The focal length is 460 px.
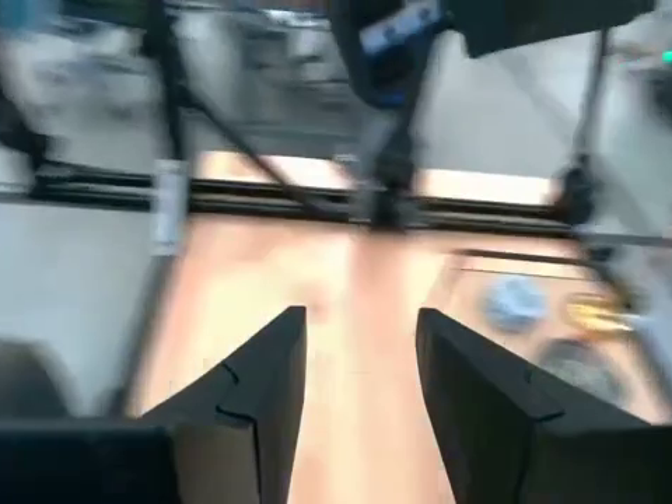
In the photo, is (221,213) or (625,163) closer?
(221,213)

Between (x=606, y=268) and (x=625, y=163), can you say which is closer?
(x=606, y=268)

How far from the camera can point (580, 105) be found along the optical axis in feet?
10.506

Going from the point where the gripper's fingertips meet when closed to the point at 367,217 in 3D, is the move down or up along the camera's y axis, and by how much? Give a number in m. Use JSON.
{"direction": "up", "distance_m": 0.080}

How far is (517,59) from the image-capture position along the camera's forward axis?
3.682m

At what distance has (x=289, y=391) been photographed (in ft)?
0.261

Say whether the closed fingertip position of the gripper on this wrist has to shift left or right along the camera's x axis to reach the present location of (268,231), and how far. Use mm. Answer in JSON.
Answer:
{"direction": "left", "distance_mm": 126}

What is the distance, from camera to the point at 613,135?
2.961m

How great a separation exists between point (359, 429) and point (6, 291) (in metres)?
1.553

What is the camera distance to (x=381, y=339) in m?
0.665

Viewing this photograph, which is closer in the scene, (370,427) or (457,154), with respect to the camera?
(370,427)

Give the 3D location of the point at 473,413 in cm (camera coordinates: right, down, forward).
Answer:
(2.3, 2.7, 7.6)

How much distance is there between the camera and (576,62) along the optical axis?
3765 mm

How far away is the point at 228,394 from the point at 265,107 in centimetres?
251.1

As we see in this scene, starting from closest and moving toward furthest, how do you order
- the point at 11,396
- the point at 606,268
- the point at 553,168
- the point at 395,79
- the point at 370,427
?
the point at 395,79, the point at 370,427, the point at 11,396, the point at 606,268, the point at 553,168

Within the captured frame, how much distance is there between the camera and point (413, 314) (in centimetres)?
70.5

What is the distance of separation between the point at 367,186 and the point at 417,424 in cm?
43.2

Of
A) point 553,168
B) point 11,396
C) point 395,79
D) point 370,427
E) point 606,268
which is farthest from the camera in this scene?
point 553,168

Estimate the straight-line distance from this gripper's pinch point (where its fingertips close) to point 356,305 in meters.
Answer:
0.596

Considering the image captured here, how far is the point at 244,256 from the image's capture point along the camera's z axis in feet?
2.433

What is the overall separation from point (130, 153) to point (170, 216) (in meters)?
1.752

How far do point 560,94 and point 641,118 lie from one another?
1.824 ft

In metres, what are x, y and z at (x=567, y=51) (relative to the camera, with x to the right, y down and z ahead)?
(1.998, -1.733, 3.926)

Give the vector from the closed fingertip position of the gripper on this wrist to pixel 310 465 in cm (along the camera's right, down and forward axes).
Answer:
(-3.8, 23.2, 42.1)

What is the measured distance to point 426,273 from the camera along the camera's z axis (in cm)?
76.7

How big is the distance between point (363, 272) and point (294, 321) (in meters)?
0.658

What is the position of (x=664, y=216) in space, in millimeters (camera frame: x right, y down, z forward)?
(1730, -188, 2418)
